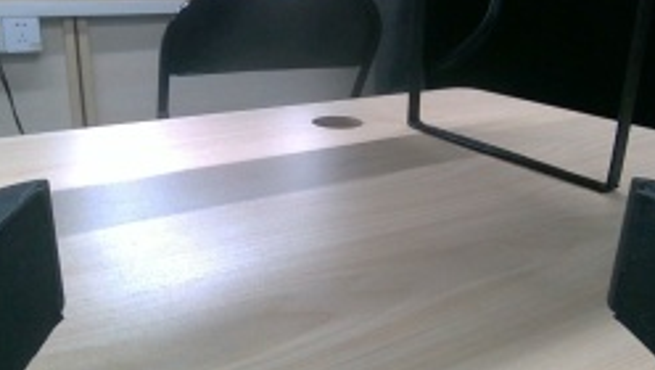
- between the wall socket and point (180, 99) which is further from camera
= point (180, 99)
- Give an estimate of the distance between point (537, 38) and point (558, 355). [m] Round it.
= 1.4
- Please report the distance between the lens and point (54, 112). [m] Round it.
= 1.6
